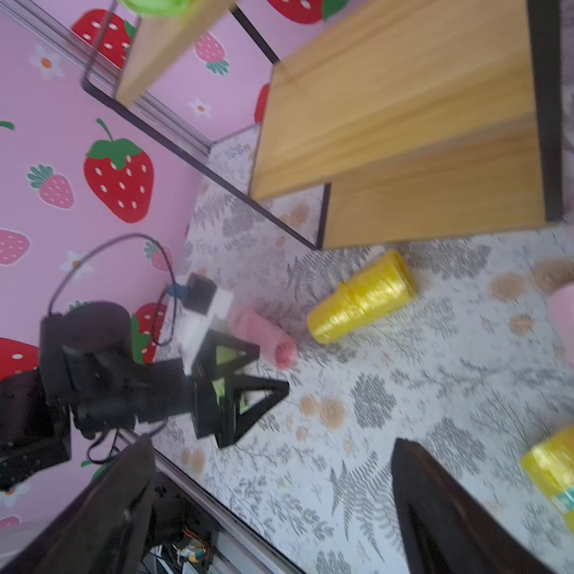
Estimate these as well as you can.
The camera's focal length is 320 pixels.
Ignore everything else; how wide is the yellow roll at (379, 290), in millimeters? approx. 58mm
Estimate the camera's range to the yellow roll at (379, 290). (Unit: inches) approx. 15.6in
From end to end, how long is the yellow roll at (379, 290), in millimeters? approx. 145mm
